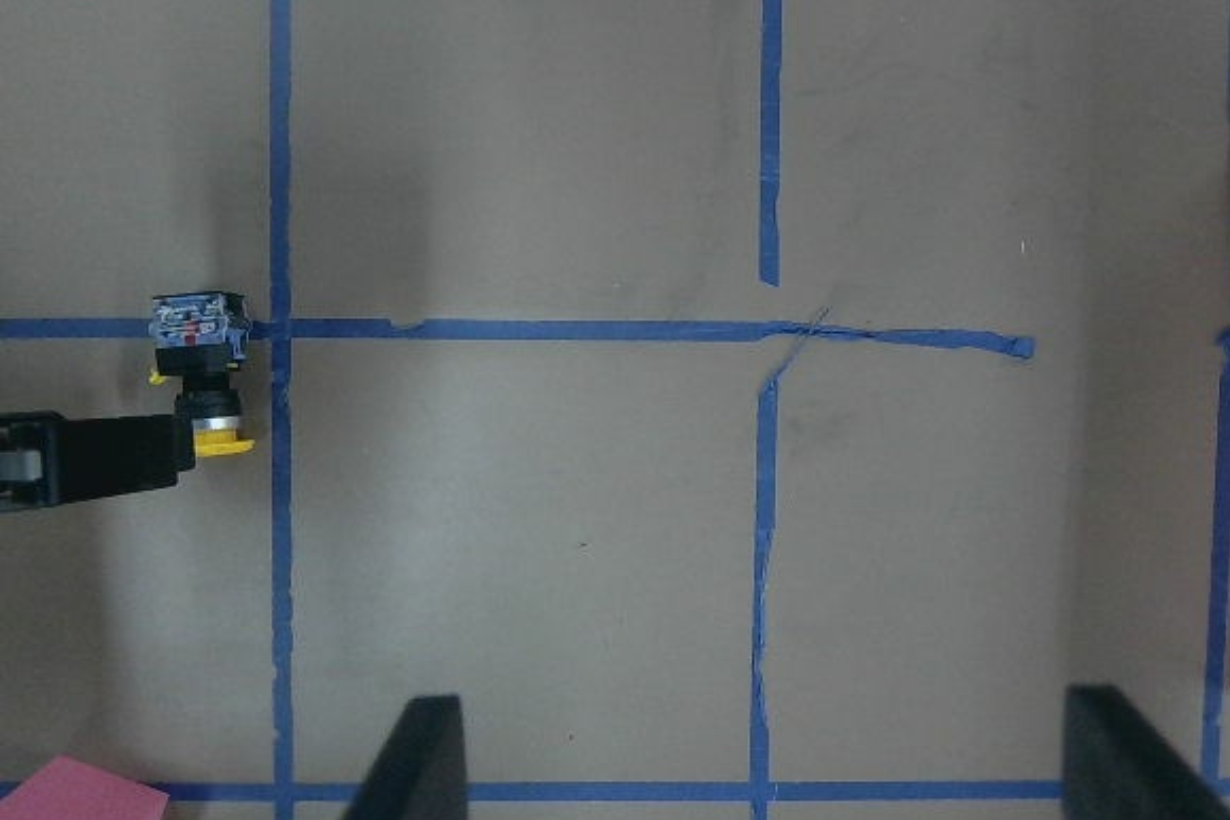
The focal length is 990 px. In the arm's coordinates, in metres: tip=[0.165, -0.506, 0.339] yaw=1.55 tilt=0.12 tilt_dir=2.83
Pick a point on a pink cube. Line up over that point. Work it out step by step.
Pink cube: at (77, 812)
Spot straight below the gripper: (692, 481)
Error right in the picture ~ -0.293 m
Error up in the picture ~ -0.147 m
Picture right, in the arm's axes = (cos(yaw), sin(yaw)) = (cos(1.55), sin(1.55)) = (0.021, 1.000)
Picture up, in the arm's axes = (-sin(yaw), cos(yaw)) = (-1.000, 0.021)
Move = error right * picture right + error up * picture up = -0.293 * (0.021, 1.000) + (-0.147) * (-1.000, 0.021) = (0.141, -0.296) m
Goal = tip + move = (0.165, -0.506) + (0.141, -0.296) = (0.306, -0.802) m
Length of the move = sqrt(0.141**2 + (-0.296)**2) = 0.328 m
Lined up before moving (within 0.02 m)? 0.328 >= 0.02, so no
